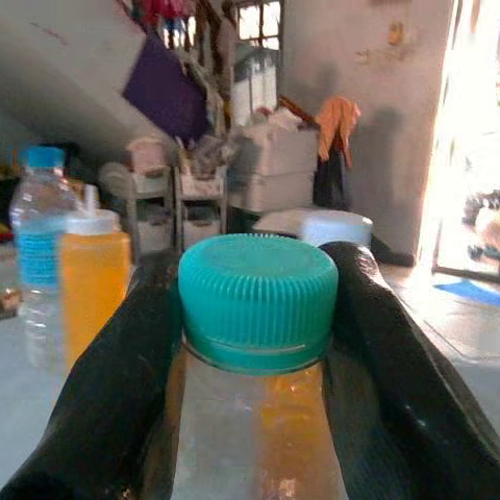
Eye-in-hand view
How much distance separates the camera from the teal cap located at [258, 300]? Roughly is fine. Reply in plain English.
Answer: Looking through the camera, the teal cap located at [258, 300] is about 7 centimeters away.
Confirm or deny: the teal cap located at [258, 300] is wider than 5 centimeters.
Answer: No
